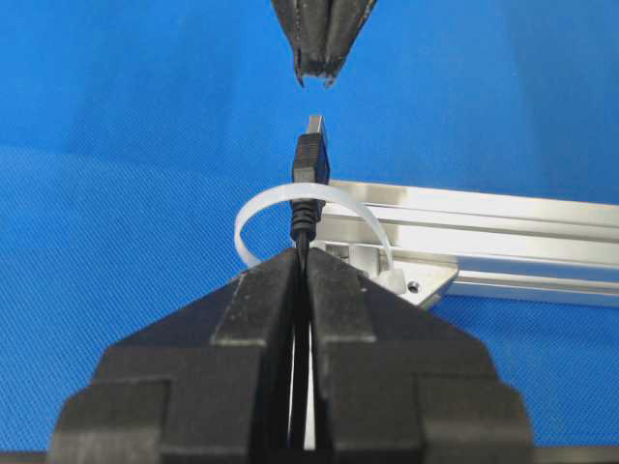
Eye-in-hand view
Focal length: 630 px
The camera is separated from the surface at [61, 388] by 8 inches.
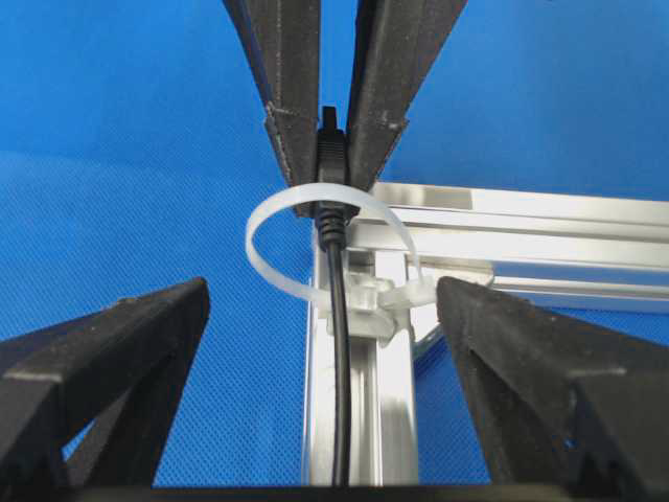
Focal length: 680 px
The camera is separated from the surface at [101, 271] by 9 inches.
